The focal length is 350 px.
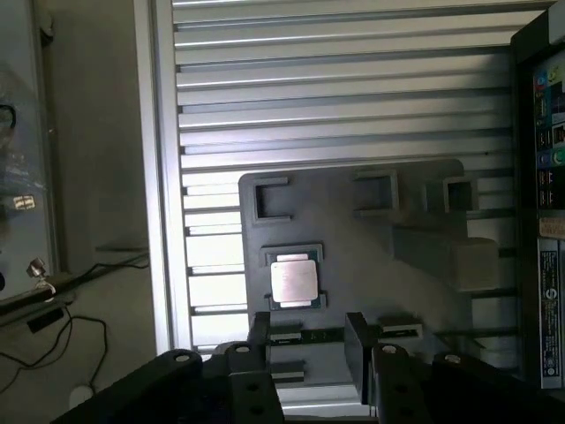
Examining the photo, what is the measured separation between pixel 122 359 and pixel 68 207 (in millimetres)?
549

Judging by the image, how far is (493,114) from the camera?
334mm

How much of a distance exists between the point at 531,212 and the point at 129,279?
3.809 ft

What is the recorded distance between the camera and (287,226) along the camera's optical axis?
33.3 centimetres

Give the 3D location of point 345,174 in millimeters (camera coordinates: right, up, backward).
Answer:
(61, 40, -331)

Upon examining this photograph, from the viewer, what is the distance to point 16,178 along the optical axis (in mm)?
1045

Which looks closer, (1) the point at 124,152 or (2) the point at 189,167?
(2) the point at 189,167

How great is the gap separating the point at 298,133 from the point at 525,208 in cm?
22.6

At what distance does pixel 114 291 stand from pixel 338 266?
1073 millimetres

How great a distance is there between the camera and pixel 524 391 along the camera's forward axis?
89 mm

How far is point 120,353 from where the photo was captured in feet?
3.877

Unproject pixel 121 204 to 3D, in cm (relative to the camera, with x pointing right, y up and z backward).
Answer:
(-53.9, 3.9, -116.0)

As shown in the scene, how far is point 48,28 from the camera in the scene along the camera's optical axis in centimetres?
113.4

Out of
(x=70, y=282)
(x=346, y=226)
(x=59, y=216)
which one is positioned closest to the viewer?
(x=346, y=226)

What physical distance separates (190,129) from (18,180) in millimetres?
1005

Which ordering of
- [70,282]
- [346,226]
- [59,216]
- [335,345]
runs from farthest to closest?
1. [59,216]
2. [70,282]
3. [346,226]
4. [335,345]

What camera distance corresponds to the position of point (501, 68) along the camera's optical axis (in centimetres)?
33.1

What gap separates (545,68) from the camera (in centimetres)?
29.7

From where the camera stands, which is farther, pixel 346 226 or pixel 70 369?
pixel 70 369

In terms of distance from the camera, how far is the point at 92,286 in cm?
118.2

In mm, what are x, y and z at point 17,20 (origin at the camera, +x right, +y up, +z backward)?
(-798, 588, -1038)

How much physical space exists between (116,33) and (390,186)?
122.6cm

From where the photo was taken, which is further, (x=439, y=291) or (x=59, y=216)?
(x=59, y=216)
